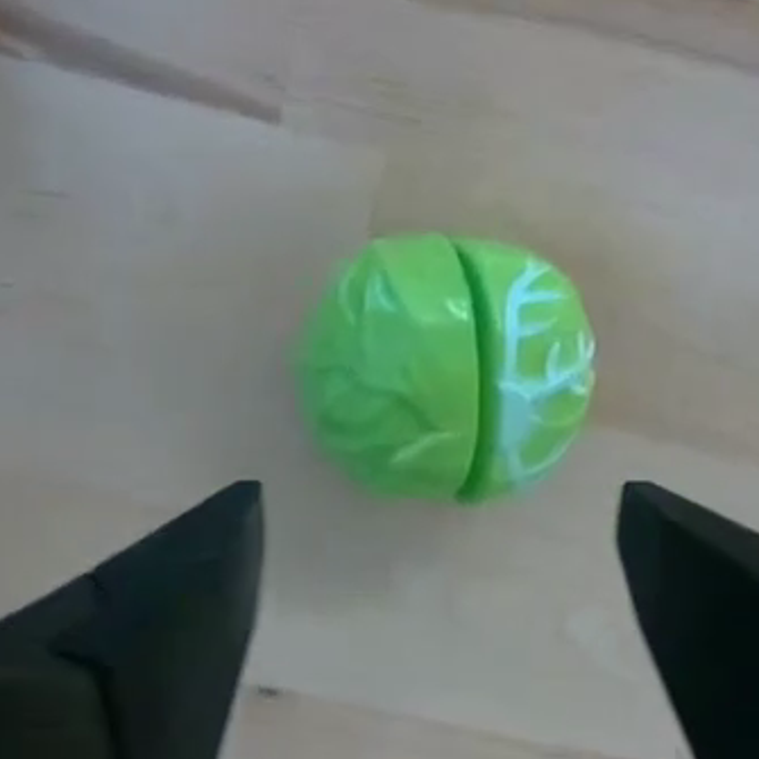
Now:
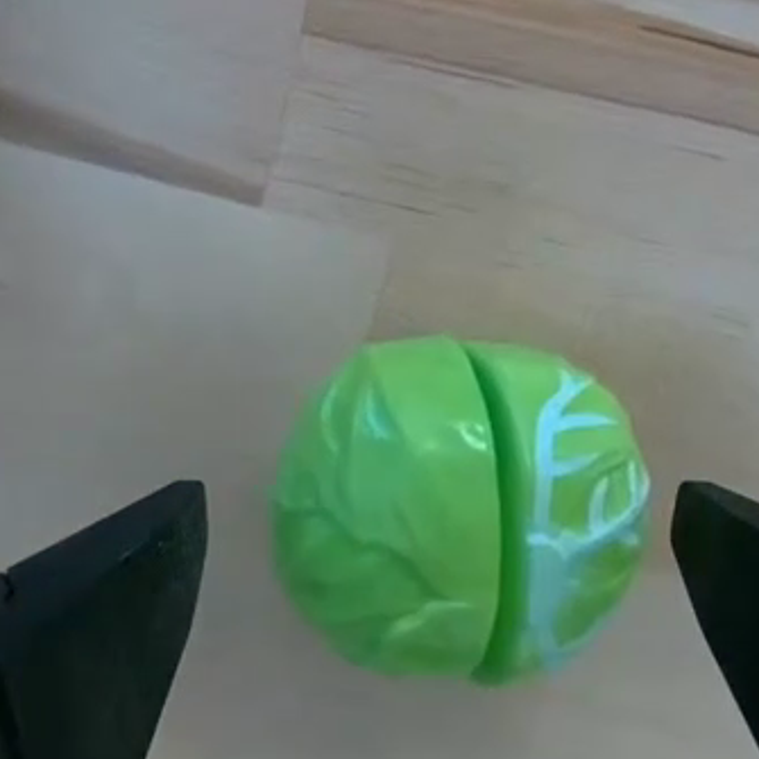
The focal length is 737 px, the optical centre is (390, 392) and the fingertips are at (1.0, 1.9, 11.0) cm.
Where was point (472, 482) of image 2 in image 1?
[458, 343]
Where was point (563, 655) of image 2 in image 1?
[528, 477]
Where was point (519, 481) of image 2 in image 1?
[493, 341]
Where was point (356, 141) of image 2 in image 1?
[357, 63]
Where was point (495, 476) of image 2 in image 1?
[474, 338]
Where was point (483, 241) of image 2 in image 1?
[462, 150]
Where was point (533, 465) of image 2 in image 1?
[504, 329]
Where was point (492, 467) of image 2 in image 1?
[472, 331]
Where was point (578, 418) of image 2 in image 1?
[539, 294]
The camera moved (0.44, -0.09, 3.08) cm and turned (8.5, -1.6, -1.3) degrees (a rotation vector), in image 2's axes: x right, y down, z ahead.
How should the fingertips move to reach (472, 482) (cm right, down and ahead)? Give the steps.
Same point in image 1: (458, 343)
Lens distortion: small
Corrected for the turn = (458, 343) rotated by (-8.5, 1.6, 1.3) degrees = (479, 454)
Parallax in y = 454 − 482 = -28 px
Pixels from centre = 454 − 392 = 62 px
Depth = (focal length × move down − pixels from centre × move ahead) ÷ parallax = (737 × (-0.09) − 62 × 3.08) ÷ (-28) = (-66.33 − 190.96) ÷ (-28) = -257.29 ÷ (-28) = 9.2 cm
Right of the camera = (x − centre x) × depth ÷ focal length = (472 − 390) × 9.2 ÷ 737 = 1.0 cm
Down from the camera = (y − centre y) × depth ÷ focal length = (482 − 392) × 9.2 ÷ 737 = 1.1 cm
From the fingertips = (right, down, depth) − fingertips = (1.0, 1.1, 9.2) − (1.0, 1.9, 11.0) = (0.0, -0.8, -1.8) cm
Between the fingers? maybe
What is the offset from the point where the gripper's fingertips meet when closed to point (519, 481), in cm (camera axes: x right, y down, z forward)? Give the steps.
Same point in image 1: (493, 341)
Lens distortion: small
Corrected for the turn = (493, 341) rotated by (-8.5, 1.6, 1.3) degrees = (514, 453)
Parallax in y = 453 − 481 = -28 px
Pixels from centre = 453 − 392 = 61 px
Depth = (focal length × move down − pixels from centre × move ahead) ÷ parallax = (737 × (-0.09) − 61 × 3.08) ÷ (-28) = (-66.33 − 187.88) ÷ (-28) = -254.21 ÷ (-28) = 9.1 cm
Right of the camera = (x − centre x) × depth ÷ focal length = (519 − 390) × 9.1 ÷ 737 = 1.6 cm
Down from the camera = (y − centre y) × depth ÷ focal length = (481 − 392) × 9.1 ÷ 737 = 1.1 cm
From the fingertips = (right, down, depth) − fingertips = (1.6, 1.1, 9.1) − (1.0, 1.9, 11.0) = (0.6, -0.8, -1.9) cm
Between the fingers? maybe
